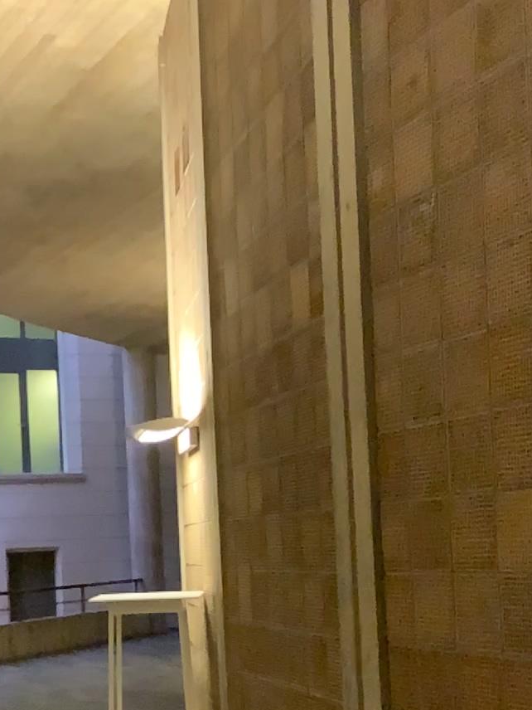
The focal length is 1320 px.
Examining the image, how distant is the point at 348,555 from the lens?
4921 mm

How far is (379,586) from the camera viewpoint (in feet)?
15.5

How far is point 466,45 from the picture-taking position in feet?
14.2

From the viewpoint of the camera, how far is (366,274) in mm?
4942

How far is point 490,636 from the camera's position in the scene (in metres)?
4.09

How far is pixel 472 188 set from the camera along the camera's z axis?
4268 millimetres

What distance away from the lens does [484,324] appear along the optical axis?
165 inches

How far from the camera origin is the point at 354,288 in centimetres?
501
